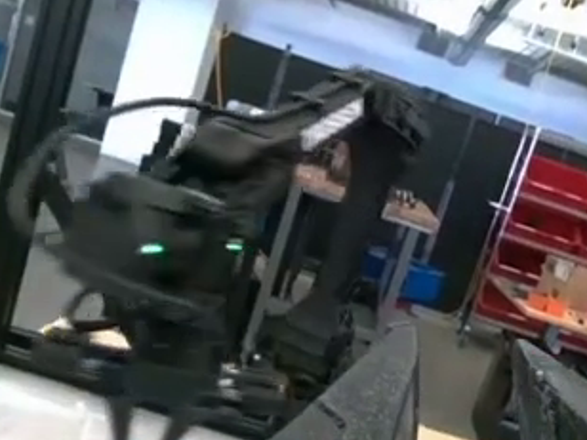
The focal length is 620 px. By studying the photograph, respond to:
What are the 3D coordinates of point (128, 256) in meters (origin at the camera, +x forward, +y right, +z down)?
(0.396, -0.098, 0.023)

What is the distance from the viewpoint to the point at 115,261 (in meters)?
0.398

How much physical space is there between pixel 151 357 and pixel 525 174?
393.8 cm

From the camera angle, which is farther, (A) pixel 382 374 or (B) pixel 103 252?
(B) pixel 103 252

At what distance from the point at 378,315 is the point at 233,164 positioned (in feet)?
9.766

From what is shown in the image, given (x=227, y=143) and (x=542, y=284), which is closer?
(x=227, y=143)

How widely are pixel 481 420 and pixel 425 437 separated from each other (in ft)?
7.555

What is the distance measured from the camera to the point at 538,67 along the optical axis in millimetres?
4426

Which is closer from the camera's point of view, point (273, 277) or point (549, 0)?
point (273, 277)

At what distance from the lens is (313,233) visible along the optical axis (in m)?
2.916

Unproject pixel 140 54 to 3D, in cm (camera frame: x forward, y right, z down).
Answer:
(501.7, -114.3, -126.7)

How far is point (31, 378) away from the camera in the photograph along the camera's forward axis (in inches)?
28.02

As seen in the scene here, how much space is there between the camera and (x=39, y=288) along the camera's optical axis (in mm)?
3216

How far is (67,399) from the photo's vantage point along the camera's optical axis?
68.5 cm

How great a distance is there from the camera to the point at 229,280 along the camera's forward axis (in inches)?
17.69

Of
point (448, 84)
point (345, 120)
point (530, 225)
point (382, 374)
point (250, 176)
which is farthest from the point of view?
point (448, 84)

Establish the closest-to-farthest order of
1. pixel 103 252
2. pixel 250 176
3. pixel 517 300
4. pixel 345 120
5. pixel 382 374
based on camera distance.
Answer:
pixel 382 374, pixel 103 252, pixel 250 176, pixel 345 120, pixel 517 300

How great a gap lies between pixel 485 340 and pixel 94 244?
417.0 centimetres

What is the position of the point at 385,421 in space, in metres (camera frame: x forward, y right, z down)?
(0.068, 0.011, 0.023)

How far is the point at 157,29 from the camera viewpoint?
4998mm

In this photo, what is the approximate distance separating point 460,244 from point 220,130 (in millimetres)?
3794

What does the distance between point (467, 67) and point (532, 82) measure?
1.647 feet

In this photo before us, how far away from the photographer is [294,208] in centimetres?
281.9
